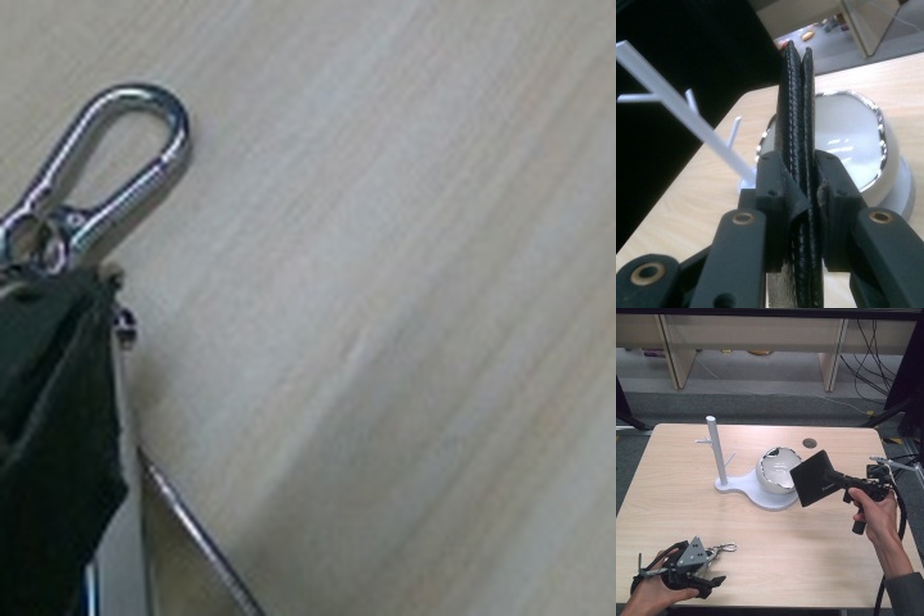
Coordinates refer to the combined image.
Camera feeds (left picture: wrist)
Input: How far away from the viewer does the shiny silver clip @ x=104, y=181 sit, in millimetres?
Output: 174 millimetres
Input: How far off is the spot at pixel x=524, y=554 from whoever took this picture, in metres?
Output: 0.147 metres
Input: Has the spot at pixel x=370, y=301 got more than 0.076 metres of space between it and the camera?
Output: Yes
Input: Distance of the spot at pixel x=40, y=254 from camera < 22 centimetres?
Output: Yes
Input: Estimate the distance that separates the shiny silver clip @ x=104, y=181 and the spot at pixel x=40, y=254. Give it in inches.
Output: 0.7 inches
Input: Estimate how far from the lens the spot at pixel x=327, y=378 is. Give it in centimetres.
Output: 15.8 centimetres
